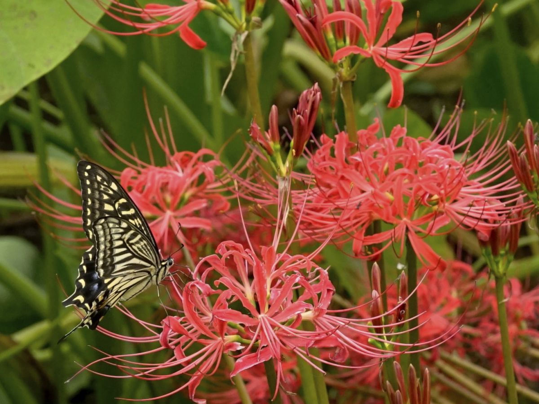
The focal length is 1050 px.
How far from the camera would you say the red spider lily flower located at (x=254, y=316) is?
0.392 meters
At what distance from the camera does the cluster of red flowers located at (x=407, y=186) appear?
0.436 meters
Give me the depth of the green flower stem located at (x=412, y=302).
0.436 meters
What's the distance to the swallowtail butterfly located at (x=112, y=247) from the camera position?
0.471 meters
Tell me how far into the scene pixel (x=95, y=255) sits, measured from the camera.
0.471 meters
Checking: how far is pixel (x=344, y=39) from my camera right now?
0.440 meters
